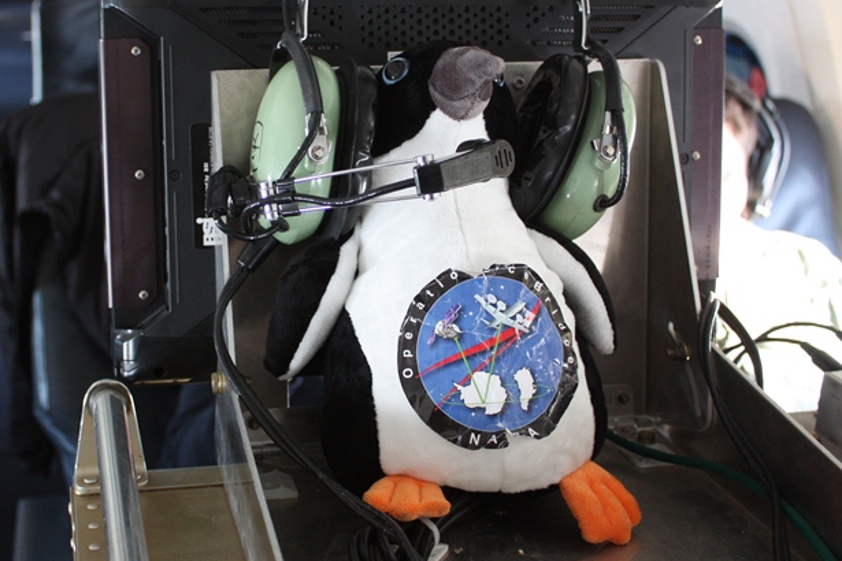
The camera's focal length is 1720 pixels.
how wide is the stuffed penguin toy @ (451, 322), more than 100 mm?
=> yes
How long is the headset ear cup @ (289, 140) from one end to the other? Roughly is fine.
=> The longest visible dimension of the headset ear cup @ (289, 140) is 99 mm.
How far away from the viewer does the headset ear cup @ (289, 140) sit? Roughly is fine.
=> Measured from the camera, the headset ear cup @ (289, 140) is 954 mm away.
